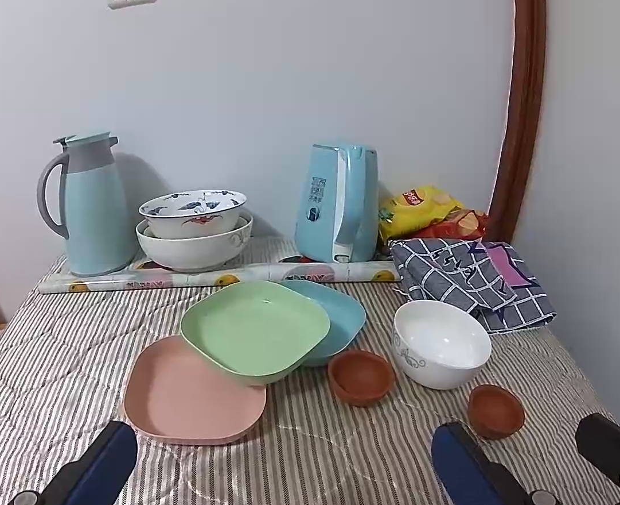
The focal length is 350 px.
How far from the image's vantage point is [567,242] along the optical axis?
1.933 ft

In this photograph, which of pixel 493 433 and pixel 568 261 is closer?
pixel 493 433

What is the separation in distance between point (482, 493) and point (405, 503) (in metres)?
0.238

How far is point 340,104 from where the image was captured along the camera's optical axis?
63.8cm

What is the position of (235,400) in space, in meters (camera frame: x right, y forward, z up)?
(-0.074, 0.324, -0.147)

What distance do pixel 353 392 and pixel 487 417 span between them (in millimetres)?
158

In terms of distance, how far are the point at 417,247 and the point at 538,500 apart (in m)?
0.516

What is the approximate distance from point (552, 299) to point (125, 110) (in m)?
0.927

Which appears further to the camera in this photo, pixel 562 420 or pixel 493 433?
pixel 562 420

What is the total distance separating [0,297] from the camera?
0.614 meters

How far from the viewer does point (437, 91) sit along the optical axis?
0.655 meters

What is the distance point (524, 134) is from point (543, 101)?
0.097 metres

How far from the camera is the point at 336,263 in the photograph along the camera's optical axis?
0.575m

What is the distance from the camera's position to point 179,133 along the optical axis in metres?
0.598

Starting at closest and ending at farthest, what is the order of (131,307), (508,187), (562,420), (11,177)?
(562,420) < (131,307) < (11,177) < (508,187)

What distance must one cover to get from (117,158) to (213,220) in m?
0.271

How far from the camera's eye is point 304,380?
368mm

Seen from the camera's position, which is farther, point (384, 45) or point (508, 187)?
point (508, 187)

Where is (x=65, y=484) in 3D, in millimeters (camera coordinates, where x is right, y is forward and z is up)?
(-58, 54, -51)

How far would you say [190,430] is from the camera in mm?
289

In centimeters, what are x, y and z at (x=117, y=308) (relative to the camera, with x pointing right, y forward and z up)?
(-28.0, 45.4, -7.1)

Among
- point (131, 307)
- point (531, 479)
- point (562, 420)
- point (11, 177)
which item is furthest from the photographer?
point (11, 177)

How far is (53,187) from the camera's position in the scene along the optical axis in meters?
0.561
